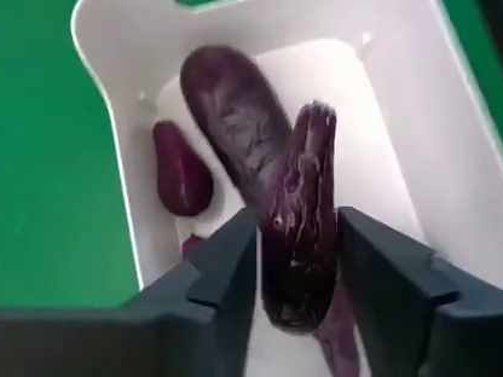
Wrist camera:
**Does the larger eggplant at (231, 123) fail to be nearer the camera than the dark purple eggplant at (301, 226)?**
yes

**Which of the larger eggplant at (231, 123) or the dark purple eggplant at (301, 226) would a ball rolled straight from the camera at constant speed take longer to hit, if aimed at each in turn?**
the larger eggplant

